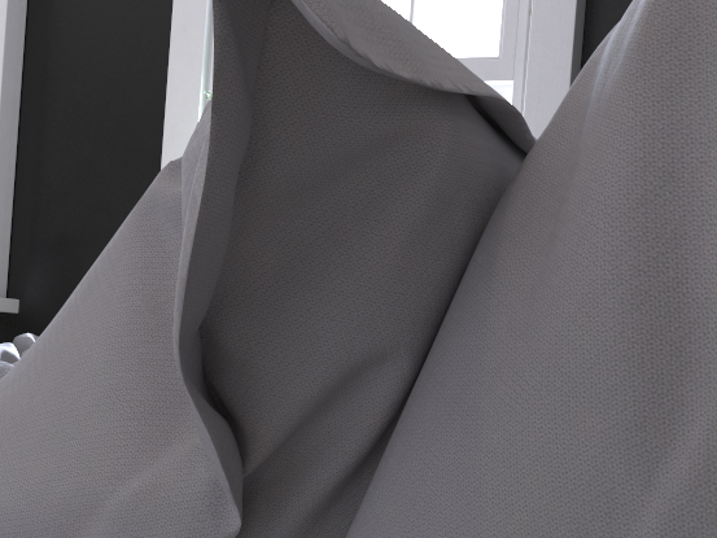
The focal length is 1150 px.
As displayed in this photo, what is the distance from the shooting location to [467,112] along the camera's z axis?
0.64 m

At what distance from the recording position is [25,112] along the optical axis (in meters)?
5.76

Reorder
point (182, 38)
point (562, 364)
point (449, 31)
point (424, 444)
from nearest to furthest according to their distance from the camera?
point (562, 364) → point (424, 444) → point (449, 31) → point (182, 38)

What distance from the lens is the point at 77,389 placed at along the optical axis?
2.30 ft

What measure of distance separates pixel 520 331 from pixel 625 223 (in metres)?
0.08

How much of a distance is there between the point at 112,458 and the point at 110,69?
5.11m

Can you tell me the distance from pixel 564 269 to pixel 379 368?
5.7 inches

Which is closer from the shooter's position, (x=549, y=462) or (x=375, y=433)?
(x=549, y=462)

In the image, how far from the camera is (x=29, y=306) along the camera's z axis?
5646mm

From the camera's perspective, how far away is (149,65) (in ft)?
18.0

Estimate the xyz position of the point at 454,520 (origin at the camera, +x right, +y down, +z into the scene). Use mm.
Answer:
(46, 121, 544)

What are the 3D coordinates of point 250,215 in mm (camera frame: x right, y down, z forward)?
(-55, -27, 602)

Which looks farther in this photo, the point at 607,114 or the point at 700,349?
the point at 607,114

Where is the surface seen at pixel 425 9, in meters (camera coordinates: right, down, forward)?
(0.28, -1.06, 4.81)

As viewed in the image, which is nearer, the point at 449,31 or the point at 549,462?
the point at 549,462

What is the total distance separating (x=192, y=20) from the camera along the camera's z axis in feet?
17.1

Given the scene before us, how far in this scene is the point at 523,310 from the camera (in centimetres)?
55

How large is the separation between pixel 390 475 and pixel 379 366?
6cm

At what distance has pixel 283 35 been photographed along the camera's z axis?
55 cm

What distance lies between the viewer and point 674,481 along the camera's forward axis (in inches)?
18.3

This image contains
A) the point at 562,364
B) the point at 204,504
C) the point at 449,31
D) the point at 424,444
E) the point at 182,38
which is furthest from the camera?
the point at 182,38

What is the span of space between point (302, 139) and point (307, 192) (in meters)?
0.04

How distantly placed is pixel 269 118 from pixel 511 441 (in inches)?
7.7
